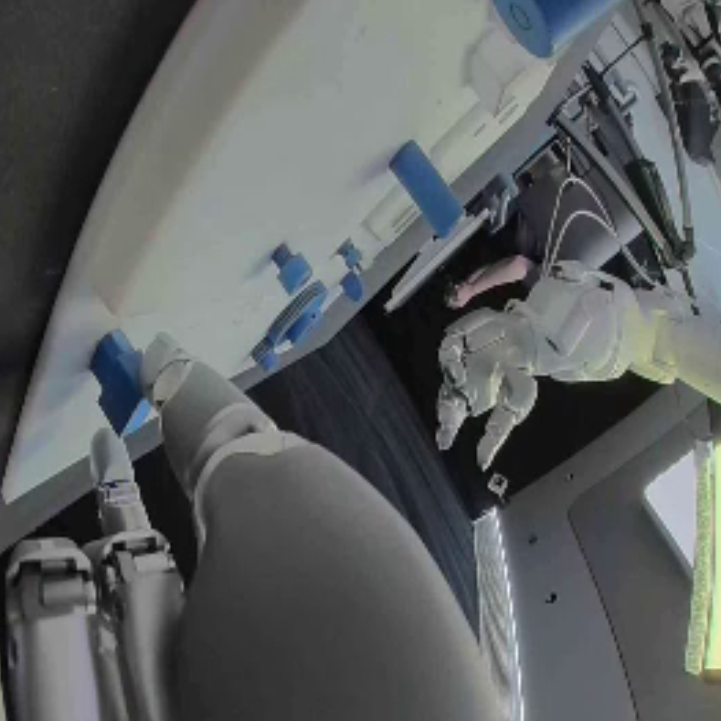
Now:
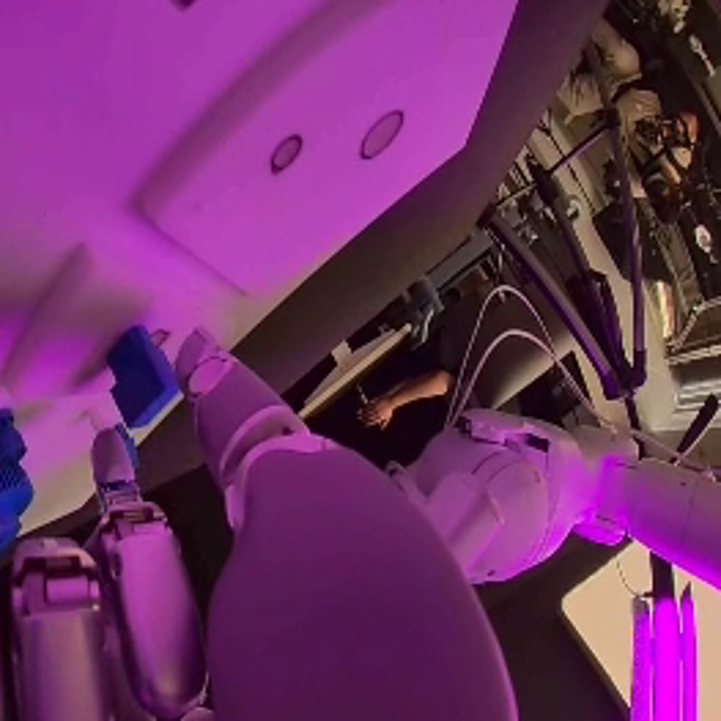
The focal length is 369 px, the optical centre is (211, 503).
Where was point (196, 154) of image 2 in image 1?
[455, 140]
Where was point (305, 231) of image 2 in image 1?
[466, 161]
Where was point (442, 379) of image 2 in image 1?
[520, 264]
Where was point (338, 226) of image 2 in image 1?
[476, 155]
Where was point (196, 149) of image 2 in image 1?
[455, 138]
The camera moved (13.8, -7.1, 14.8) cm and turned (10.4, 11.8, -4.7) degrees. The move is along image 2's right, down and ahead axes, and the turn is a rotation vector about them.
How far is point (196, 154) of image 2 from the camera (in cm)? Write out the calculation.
Same point in image 1: (455, 140)
Lens distortion: too large to triangulate
Depth by eye ≈ 8.1 cm
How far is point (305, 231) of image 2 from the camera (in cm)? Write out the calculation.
Same point in image 1: (466, 161)
Lens distortion: too large to triangulate
Depth by eye ≈ 15.2 cm
